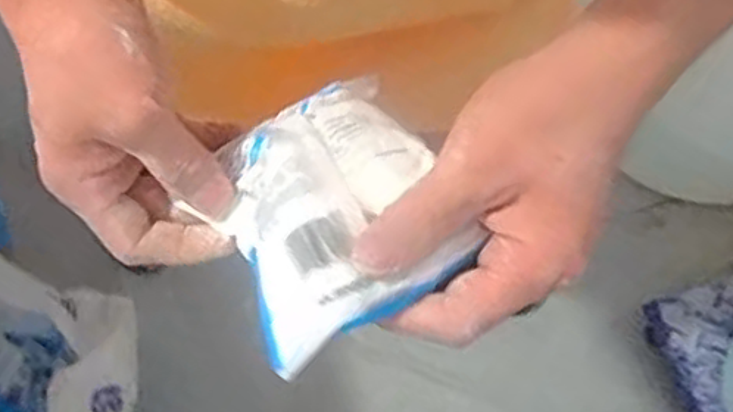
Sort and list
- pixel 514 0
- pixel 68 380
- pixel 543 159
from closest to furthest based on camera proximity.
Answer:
1. pixel 543 159
2. pixel 514 0
3. pixel 68 380

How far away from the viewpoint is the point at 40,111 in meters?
0.374

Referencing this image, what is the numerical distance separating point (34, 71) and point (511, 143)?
198 mm

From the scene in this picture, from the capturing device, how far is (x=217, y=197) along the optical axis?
0.410 m

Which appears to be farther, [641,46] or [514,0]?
[514,0]

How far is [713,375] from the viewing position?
125.8cm

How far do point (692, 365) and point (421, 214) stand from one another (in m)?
1.043

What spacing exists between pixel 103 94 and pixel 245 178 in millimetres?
75

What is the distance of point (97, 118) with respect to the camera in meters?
0.370

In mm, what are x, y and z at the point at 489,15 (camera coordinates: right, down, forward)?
(83, -130, 625)

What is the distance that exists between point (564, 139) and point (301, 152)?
10.6 centimetres

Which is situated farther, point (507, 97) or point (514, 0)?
point (514, 0)

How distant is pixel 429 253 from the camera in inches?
14.04

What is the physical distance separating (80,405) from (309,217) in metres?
0.613

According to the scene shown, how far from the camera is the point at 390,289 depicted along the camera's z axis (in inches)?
13.83

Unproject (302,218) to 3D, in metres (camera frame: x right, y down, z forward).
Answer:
(-0.026, 0.005, 0.365)

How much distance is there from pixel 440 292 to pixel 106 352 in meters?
0.628

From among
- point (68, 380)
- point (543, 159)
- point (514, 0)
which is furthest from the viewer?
point (68, 380)

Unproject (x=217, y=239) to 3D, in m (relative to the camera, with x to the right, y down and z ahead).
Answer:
(-0.069, 0.015, 0.413)

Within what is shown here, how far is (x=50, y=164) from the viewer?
380 millimetres

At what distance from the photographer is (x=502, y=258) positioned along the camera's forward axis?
0.358 m

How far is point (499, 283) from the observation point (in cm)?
35.6

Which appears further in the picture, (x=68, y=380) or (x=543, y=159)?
(x=68, y=380)
